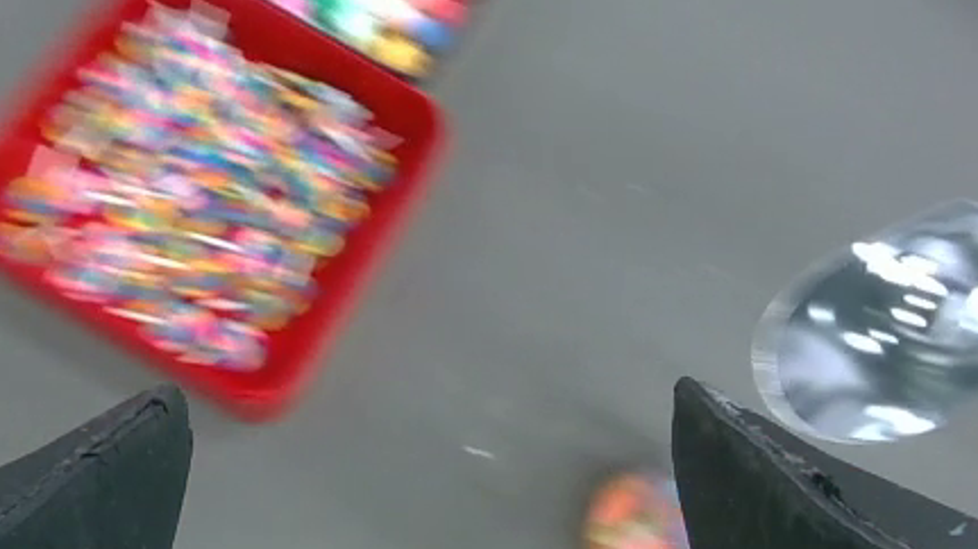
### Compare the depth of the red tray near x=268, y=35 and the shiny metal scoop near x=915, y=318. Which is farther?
The red tray is further away.

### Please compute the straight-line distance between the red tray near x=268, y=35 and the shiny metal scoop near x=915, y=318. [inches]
Somewhere around 13.6in.

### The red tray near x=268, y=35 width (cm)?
Somewhere near 19.9cm.

